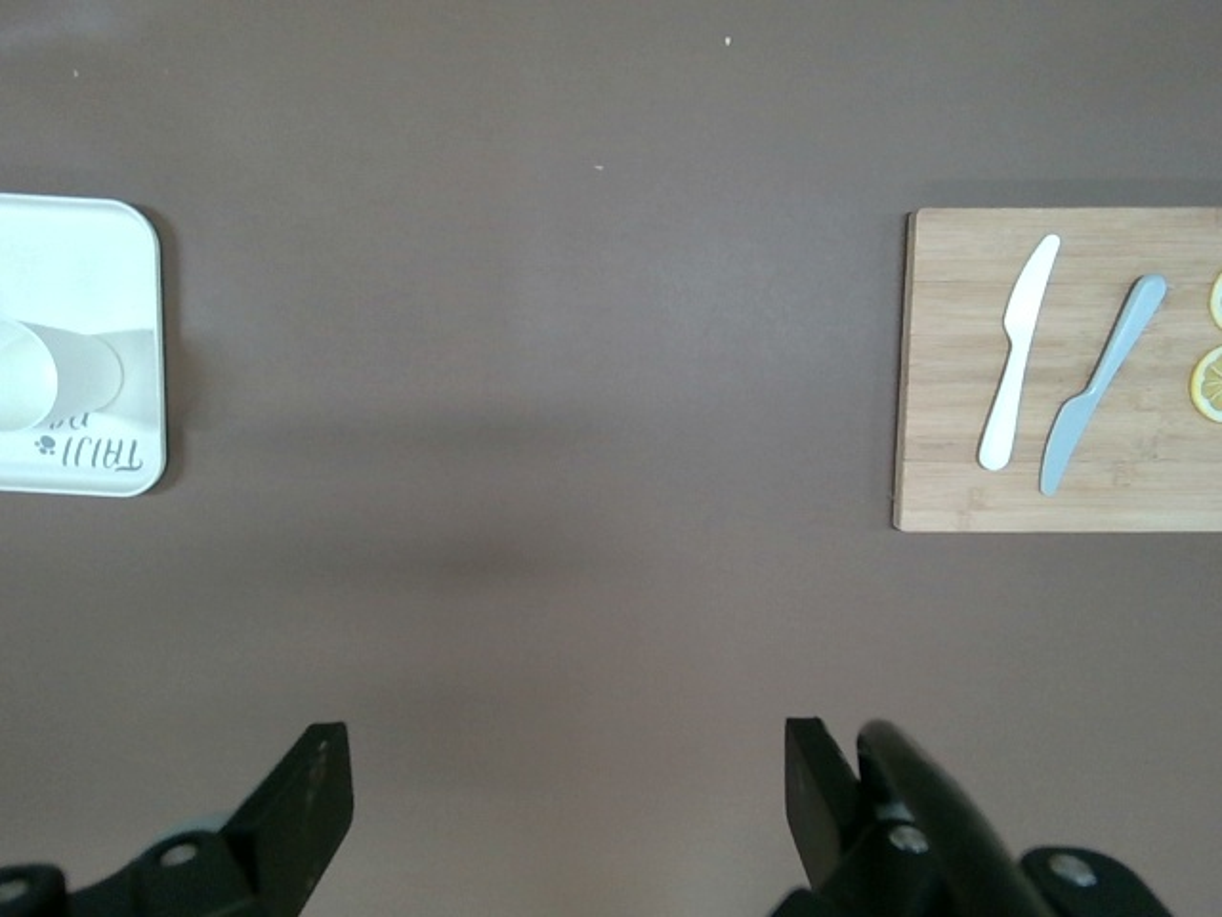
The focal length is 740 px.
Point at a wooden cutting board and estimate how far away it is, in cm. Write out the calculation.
Pixel: (1142, 472)
Edge pixels: (1057, 209), (1057, 530)
Size in the image = 530 - 209 = 321 px
True size ≈ 23.8 cm
Distance from the camera = focal length · true size / size in the image = 740 · 23.8 / 321 = 54.9 cm
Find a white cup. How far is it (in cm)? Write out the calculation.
Pixel: (62, 373)
Edge pixels: (61, 329), (61, 419)
Size in the image = 419 - 329 = 90 px
True size ≈ 6.2 cm
Distance from the camera = focal length · true size / size in the image = 740 · 6.2 / 90 = 51.0 cm
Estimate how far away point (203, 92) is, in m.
0.531
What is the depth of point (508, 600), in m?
0.586
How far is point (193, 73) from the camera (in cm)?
52.9
